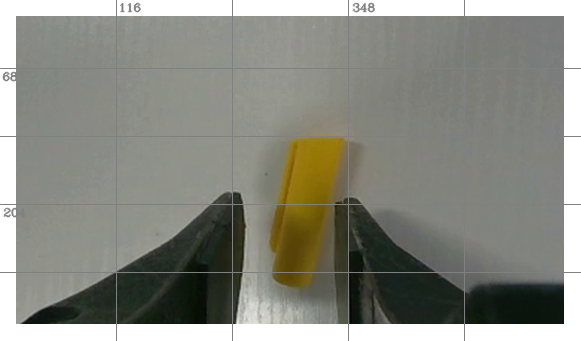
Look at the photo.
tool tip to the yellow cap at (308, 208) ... 0.006 meters
